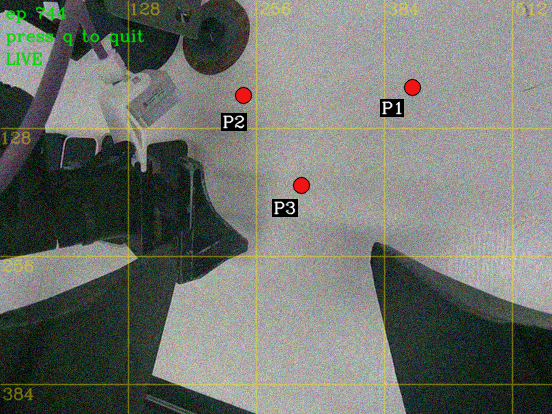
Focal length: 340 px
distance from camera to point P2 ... 391 millimetres
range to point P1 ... 317 millimetres
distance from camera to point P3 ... 355 millimetres
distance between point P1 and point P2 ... 184 millimetres
